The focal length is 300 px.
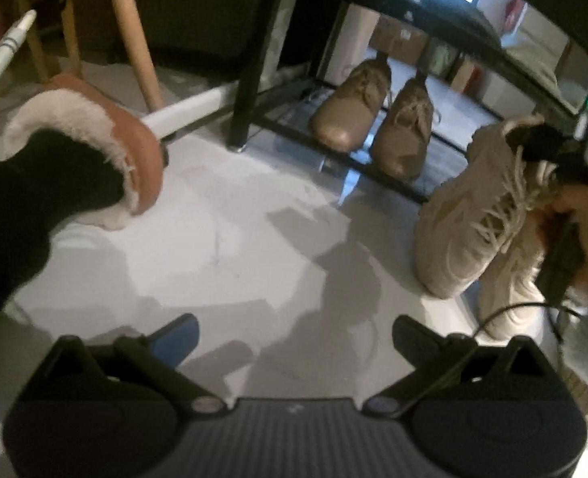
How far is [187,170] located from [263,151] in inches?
4.57

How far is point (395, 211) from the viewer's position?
393 millimetres

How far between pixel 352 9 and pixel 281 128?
431 millimetres

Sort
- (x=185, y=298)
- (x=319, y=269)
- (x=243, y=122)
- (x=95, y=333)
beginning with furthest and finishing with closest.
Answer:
(x=243, y=122) > (x=319, y=269) > (x=185, y=298) > (x=95, y=333)

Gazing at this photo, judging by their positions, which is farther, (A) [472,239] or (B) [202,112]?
(B) [202,112]

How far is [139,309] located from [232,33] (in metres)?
0.462

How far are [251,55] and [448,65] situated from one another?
2787 millimetres

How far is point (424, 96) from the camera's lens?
0.372 meters

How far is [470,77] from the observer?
2.094 m

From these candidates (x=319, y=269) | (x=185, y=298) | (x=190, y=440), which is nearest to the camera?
(x=190, y=440)

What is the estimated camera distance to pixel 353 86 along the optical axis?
36.3cm

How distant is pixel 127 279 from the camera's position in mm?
222

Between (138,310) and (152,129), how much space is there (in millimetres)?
171

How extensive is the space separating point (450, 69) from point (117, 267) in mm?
3031

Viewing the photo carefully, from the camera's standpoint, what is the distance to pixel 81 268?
0.212m

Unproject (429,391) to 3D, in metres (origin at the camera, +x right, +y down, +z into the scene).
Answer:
(0.034, 0.038, 0.063)

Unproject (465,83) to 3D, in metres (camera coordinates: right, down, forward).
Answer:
(1.562, -1.428, 2.136)

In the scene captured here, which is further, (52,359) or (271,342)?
(271,342)

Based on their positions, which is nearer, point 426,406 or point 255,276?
point 426,406

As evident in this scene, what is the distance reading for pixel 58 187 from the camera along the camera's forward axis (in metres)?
0.189

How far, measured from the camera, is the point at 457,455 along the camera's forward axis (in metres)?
0.038

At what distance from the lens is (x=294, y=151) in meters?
0.427

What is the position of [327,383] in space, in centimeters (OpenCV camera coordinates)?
(2.6, 11.1, 21.1)
